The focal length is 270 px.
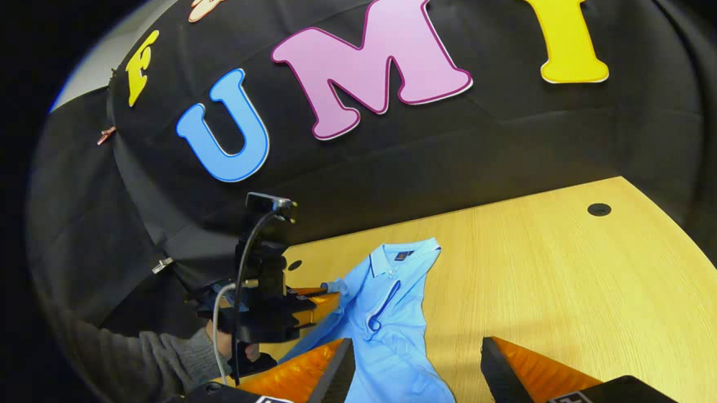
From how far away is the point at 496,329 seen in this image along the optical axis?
0.907ft

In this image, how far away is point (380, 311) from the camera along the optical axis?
0.428m

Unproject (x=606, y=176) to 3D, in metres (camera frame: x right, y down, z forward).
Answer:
(0.609, -0.095, 0.437)

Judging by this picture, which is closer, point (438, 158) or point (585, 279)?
point (585, 279)

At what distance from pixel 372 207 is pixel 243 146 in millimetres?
401

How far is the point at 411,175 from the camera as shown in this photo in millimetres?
610

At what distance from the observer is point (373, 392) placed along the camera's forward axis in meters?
0.263

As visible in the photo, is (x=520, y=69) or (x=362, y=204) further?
(x=362, y=204)

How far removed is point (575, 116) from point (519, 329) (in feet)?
1.662

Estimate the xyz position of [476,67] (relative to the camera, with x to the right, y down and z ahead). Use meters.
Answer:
(0.213, -0.311, 0.420)

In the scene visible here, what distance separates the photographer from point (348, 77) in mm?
500

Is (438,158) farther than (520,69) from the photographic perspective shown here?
Yes

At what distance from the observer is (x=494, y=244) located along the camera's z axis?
1.461 feet

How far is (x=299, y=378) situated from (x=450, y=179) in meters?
0.574

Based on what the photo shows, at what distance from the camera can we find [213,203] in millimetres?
796

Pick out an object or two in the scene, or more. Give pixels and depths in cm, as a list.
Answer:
- bare wooden table (583,294): 23.7 cm

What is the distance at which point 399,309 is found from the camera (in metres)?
0.404

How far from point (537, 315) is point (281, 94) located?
2.249ft
